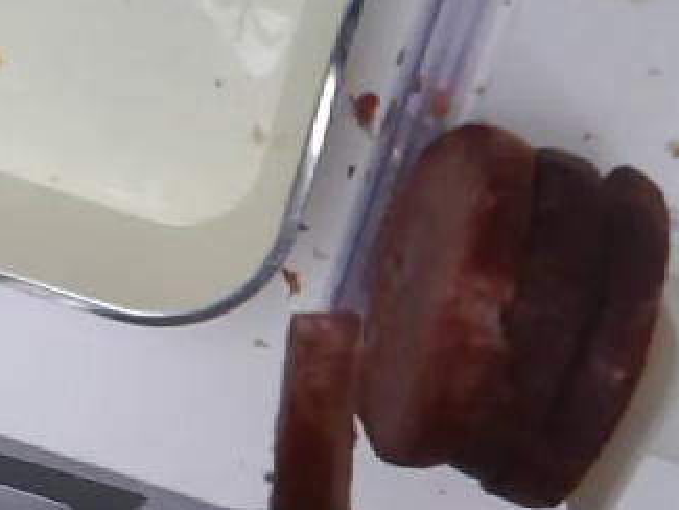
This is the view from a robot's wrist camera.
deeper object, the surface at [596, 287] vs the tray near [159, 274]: tray near [159, 274]
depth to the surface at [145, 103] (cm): 20.0
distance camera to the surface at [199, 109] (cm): 19.9
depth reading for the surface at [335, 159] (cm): 20.2
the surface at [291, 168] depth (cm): 20.1
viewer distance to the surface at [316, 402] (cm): 11.6
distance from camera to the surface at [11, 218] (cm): 20.3
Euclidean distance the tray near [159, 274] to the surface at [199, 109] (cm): 3.3
